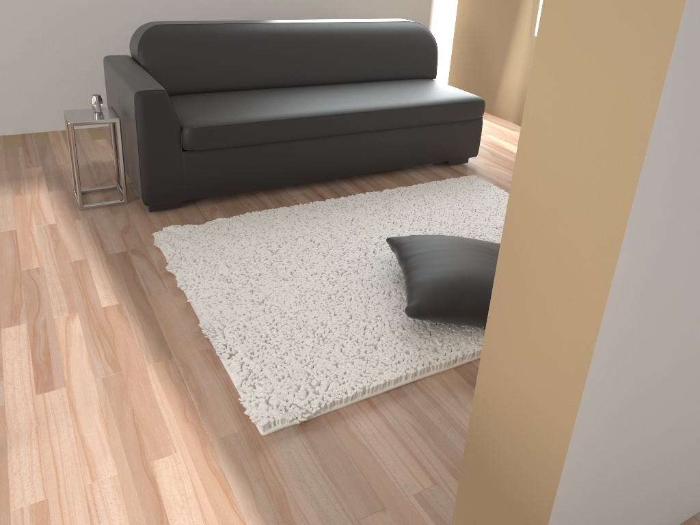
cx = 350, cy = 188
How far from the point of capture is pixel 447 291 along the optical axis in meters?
2.23

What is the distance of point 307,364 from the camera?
2041 mm

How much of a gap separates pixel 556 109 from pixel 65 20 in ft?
12.7

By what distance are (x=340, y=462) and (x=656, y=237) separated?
3.71ft

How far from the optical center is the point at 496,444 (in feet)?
4.27

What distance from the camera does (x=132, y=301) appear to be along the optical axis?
2.38 metres

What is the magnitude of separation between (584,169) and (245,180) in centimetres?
247

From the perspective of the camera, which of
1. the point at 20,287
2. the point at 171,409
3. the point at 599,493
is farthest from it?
the point at 20,287

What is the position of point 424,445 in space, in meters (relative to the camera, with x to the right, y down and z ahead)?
(0.22, 0.76, 1.78)

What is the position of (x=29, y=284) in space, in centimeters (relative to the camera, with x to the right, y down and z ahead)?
(-130, 39, 244)

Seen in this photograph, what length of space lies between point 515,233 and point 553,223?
0.10m

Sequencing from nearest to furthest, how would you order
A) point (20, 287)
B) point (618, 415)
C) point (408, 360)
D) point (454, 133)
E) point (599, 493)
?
point (618, 415), point (599, 493), point (408, 360), point (20, 287), point (454, 133)

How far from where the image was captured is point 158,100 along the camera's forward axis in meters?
2.88

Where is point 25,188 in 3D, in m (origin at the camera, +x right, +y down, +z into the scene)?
(-1.78, 0.00, 3.30)

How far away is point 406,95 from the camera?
379 cm

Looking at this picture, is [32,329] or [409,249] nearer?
[32,329]

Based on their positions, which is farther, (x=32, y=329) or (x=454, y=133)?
(x=454, y=133)

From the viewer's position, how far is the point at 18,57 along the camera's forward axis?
3.95 metres

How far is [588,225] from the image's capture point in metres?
1.00

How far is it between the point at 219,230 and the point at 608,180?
2223 mm

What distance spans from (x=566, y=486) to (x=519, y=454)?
0.34 feet

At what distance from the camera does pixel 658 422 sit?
1276 mm

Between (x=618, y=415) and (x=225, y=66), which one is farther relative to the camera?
(x=225, y=66)
